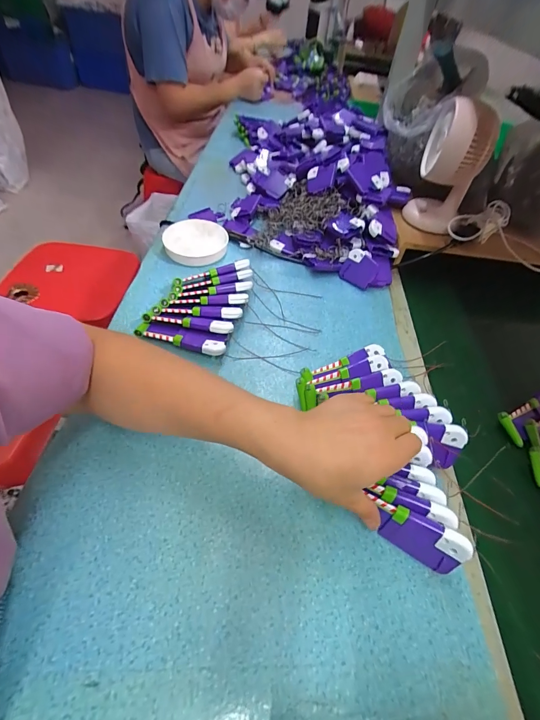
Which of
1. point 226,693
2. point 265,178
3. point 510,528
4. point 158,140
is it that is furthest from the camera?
point 158,140

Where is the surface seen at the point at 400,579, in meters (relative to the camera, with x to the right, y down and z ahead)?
(0.117, 0.197, 0.306)

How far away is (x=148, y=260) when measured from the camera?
563 millimetres

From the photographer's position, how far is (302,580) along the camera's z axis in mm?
300

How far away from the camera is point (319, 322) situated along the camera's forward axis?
51.2 cm

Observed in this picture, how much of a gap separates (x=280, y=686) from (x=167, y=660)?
8.7cm

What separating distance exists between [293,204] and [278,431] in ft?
1.658

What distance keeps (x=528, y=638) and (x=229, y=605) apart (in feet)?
0.850

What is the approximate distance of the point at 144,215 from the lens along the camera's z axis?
1239 mm

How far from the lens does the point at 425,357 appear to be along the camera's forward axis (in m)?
0.490

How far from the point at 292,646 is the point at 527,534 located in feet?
0.869

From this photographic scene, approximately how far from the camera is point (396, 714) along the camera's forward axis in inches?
9.84

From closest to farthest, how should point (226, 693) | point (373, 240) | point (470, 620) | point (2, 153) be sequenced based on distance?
point (226, 693) < point (470, 620) < point (373, 240) < point (2, 153)

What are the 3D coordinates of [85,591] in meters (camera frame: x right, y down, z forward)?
(-0.152, 0.191, 0.282)

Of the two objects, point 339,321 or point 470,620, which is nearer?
point 470,620

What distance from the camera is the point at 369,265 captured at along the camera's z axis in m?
0.564

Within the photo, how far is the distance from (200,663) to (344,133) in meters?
0.870

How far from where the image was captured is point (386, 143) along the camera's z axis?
26.51 inches

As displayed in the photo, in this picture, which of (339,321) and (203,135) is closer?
(339,321)

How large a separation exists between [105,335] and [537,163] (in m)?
0.734

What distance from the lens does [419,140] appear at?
614 millimetres

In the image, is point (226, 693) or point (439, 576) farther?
point (439, 576)

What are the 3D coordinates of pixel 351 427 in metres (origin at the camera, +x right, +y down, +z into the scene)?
(0.066, 0.054, 0.274)
